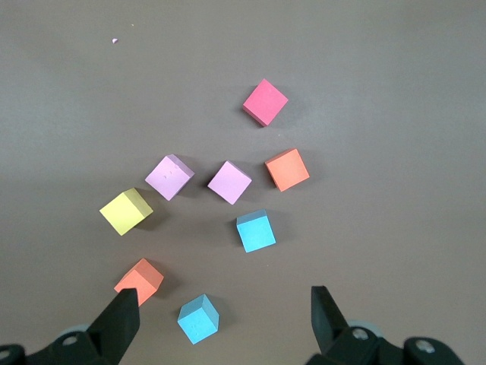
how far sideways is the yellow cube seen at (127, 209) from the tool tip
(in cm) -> 20.7 to the left
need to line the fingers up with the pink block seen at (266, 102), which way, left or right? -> right
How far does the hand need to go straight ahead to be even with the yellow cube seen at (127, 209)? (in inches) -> 15.3
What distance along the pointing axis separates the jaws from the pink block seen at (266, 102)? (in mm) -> 387
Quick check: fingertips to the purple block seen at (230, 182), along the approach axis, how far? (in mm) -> 387
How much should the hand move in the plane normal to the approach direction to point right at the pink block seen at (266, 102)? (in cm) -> 5.3 to the right and 16.3 up
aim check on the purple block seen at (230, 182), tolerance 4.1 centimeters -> Yes.
